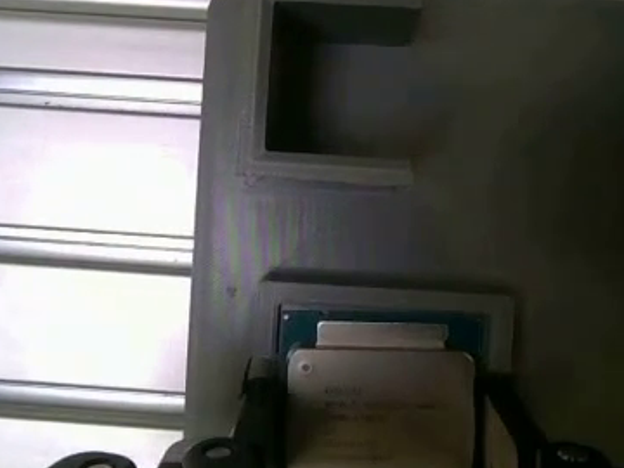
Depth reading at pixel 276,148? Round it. 15cm
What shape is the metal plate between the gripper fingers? Roughly square, rounded corners
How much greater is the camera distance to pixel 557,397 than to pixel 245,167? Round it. 4cm
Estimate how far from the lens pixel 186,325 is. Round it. 18cm
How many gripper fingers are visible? Two
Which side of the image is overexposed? The left side
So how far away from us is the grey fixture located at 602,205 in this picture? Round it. 16cm
